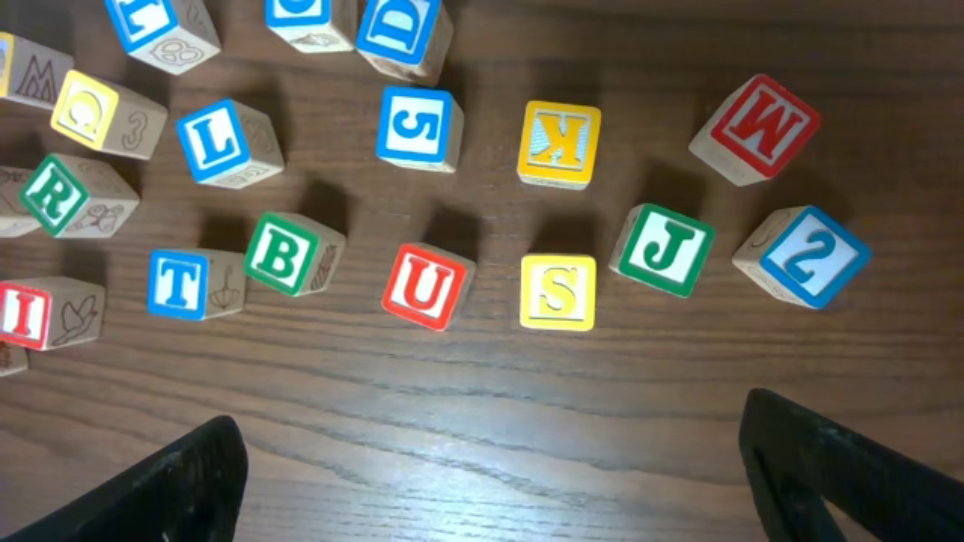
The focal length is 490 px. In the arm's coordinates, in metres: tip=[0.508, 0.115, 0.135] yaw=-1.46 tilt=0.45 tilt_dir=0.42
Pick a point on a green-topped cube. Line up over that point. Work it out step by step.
Green-topped cube: pixel (665, 243)
Where the gripper would land: (520, 342)
Offset right in the image ≈ 0.058 m
Offset up in the image ≈ 0.046 m
Image right, in the arm's axes = (cos(yaw), sin(yaw)) = (cos(-1.46), sin(-1.46)) = (0.111, -0.994)
Image up, in the arm's axes = (-sin(yaw), cos(yaw)) = (0.994, 0.111)
Move = offset right × image right + offset up × image up = 0.058 × (0.111, -0.994) + 0.046 × (0.994, 0.111) = (0.052, -0.053) m
Goal = tip + move = (0.508, 0.115) + (0.052, -0.053) = (0.560, 0.062) m
Length of the move = √(0.052² + (-0.053)²) = 0.074 m
Lined up already (within 0.02 m)? 0.074 ≥ 0.02, so no
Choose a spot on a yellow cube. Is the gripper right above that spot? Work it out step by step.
Yellow cube: pixel (558, 300)
Where the gripper would land: (520, 342)
Offset right in the image ≈ 0.018 m
Offset up in the image ≈ 0.022 m
Image right, in the arm's axes = (cos(yaw), sin(yaw)) = (cos(-1.46), sin(-1.46)) = (0.111, -0.994)
Image up, in the arm's axes = (-sin(yaw), cos(yaw)) = (0.994, 0.111)
Move = offset right × image right + offset up × image up = 0.018 × (0.111, -0.994) + 0.022 × (0.994, 0.111) = (0.024, -0.015) m
Goal = tip + move = (0.508, 0.115) + (0.024, -0.015) = (0.532, 0.100) m
Length of the move = √(0.024² + (-0.015)²) = 0.028 m
Lined up (within 0.02 m)? 0.028 ≥ 0.02, so no
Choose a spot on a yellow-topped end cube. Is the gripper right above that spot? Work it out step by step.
Yellow-topped end cube: pixel (85, 107)
Where the gripper would land: (520, 342)
Offset right in the image ≈ -0.201 m
Offset up in the image ≈ 0.110 m
Image right, in the arm's axes = (cos(yaw), sin(yaw)) = (cos(-1.46), sin(-1.46)) = (0.111, -0.994)
Image up, in the arm's axes = (-sin(yaw), cos(yaw)) = (0.994, 0.111)
Move = offset right × image right + offset up × image up = -0.201 × (0.111, -0.994) + 0.110 × (0.994, 0.111) = (0.087, 0.212) m
Goal = tip + move = (0.508, 0.115) + (0.087, 0.212) = (0.595, 0.327) m
Length of the move = √(0.087² + 0.212²) = 0.229 m
Lined up (within 0.02 m)? 0.229 ≥ 0.02, so no
